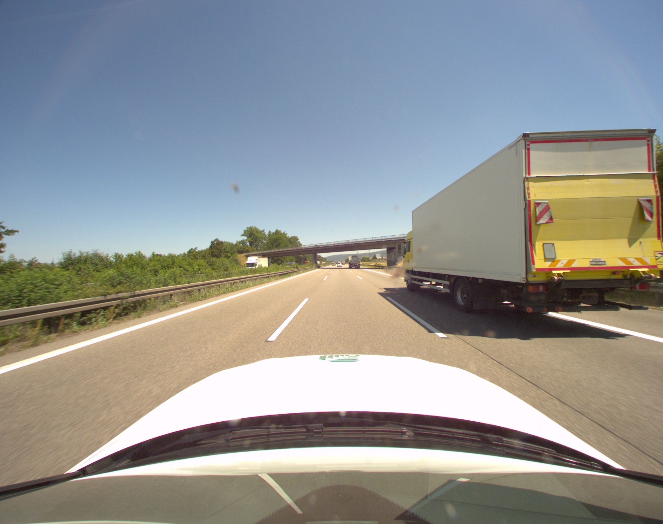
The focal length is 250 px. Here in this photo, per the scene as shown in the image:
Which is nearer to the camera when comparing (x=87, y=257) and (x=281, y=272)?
(x=281, y=272)

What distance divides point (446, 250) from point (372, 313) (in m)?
3.37

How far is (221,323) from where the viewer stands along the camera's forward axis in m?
6.50

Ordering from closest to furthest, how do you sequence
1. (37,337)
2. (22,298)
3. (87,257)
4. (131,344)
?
(131,344) < (37,337) < (22,298) < (87,257)

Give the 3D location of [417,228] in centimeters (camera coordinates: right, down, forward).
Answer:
(399, -157, 1224)

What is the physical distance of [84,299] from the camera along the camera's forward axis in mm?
6248

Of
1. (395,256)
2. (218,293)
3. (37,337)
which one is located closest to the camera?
(37,337)

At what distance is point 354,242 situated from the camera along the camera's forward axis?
64675 millimetres

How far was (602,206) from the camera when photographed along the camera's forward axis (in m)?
3.75

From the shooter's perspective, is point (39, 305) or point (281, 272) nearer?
point (39, 305)

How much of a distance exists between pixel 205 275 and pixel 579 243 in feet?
55.5

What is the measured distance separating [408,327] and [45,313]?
26.3 feet

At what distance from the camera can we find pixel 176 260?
48775 millimetres

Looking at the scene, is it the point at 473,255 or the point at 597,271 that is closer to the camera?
the point at 597,271

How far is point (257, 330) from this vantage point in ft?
18.6

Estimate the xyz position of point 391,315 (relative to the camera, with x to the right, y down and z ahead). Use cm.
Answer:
(158, 154, 706)

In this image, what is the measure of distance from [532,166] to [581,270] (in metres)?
2.04

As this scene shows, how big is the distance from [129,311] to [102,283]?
5.53 feet

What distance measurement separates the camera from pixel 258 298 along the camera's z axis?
11046 mm

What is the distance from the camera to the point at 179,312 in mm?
8136

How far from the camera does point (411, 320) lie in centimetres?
640

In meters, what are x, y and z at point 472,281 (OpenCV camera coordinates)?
(3.81, 0.58, 6.93)

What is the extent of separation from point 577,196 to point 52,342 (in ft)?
32.1
